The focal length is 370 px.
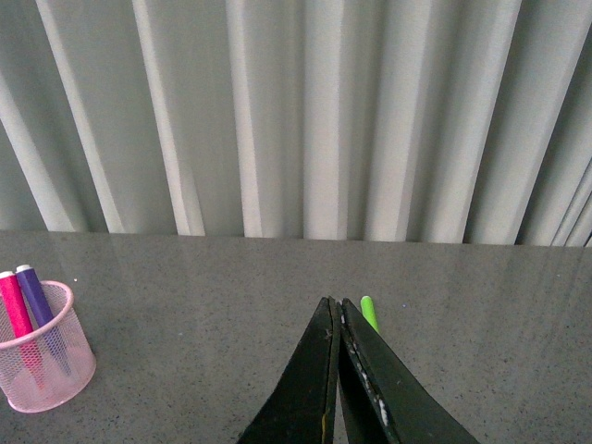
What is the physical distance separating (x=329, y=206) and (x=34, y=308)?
0.42 metres

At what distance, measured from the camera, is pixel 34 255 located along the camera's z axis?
2.024 ft

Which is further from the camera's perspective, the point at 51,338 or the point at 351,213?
the point at 351,213

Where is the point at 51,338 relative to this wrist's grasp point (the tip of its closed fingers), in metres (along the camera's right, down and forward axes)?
(-0.228, 0.078, 0.227)

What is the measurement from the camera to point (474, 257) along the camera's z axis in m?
0.60

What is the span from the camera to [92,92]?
1.768ft

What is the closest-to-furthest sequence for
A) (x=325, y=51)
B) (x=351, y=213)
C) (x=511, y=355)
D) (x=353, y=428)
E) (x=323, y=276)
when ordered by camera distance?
1. (x=353, y=428)
2. (x=511, y=355)
3. (x=325, y=51)
4. (x=323, y=276)
5. (x=351, y=213)

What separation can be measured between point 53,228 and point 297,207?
463 millimetres

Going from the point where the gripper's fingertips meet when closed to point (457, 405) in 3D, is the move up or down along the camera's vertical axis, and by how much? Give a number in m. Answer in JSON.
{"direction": "down", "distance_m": 0.157}

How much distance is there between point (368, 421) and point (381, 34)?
1.809 ft

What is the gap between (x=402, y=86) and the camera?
512mm

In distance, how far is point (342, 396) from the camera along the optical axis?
0.08m

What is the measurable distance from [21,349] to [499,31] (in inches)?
24.33

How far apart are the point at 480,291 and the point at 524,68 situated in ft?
1.04

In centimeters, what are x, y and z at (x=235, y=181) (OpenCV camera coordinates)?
(-10.6, -7.8, 64.1)

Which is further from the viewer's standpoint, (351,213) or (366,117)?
(351,213)

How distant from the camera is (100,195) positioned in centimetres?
63.5

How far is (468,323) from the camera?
1.530 ft

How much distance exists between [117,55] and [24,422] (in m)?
0.48

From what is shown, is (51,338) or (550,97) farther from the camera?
(550,97)

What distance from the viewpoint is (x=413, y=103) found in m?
0.51

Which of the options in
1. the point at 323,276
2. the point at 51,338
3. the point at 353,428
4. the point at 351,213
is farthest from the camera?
the point at 351,213

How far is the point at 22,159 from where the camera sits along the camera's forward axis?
0.60 meters

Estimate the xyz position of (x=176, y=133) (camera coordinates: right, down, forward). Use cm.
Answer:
(-18.6, -14.4, 56.8)

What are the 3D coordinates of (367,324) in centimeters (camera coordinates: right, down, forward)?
(1.7, 2.3, 8.6)

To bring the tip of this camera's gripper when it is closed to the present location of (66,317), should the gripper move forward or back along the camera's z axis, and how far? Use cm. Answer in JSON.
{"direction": "forward", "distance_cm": 24.1}

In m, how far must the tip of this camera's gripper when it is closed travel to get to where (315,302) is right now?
0.41
